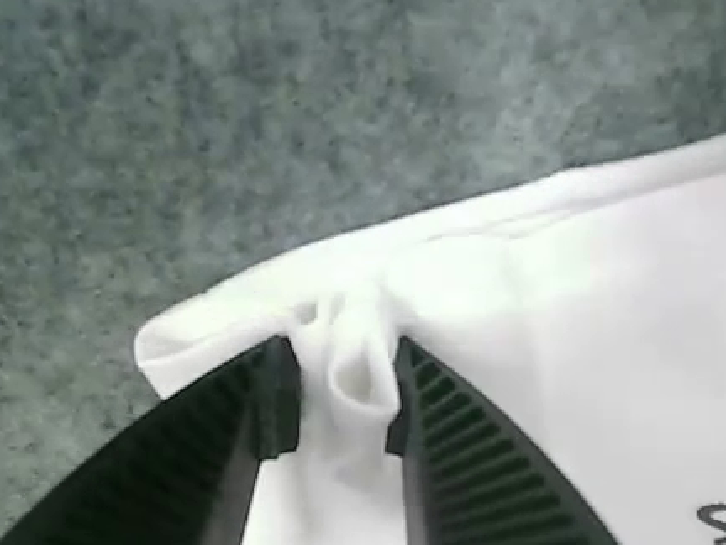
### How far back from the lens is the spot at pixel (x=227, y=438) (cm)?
10.3 cm.

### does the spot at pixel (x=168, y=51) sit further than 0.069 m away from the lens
Yes.

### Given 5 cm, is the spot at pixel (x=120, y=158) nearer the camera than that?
No.

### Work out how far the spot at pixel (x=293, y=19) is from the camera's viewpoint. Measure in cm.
9.8 cm.

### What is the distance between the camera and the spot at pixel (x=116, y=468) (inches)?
3.8 in.

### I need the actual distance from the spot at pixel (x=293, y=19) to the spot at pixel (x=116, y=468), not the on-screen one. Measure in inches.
2.4 in.

